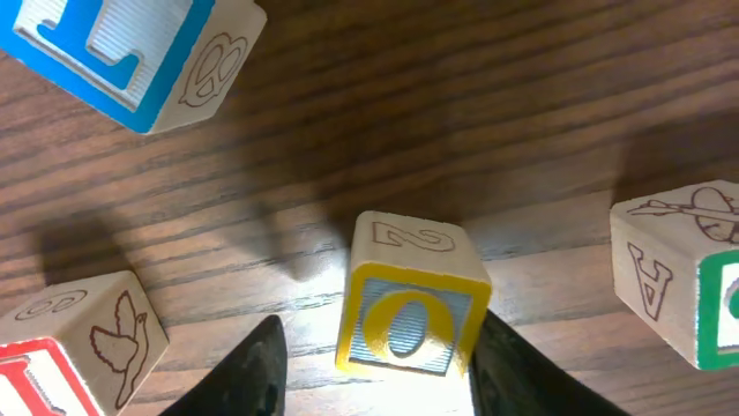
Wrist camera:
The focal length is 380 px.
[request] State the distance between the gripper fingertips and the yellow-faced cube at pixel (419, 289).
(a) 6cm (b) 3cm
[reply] b
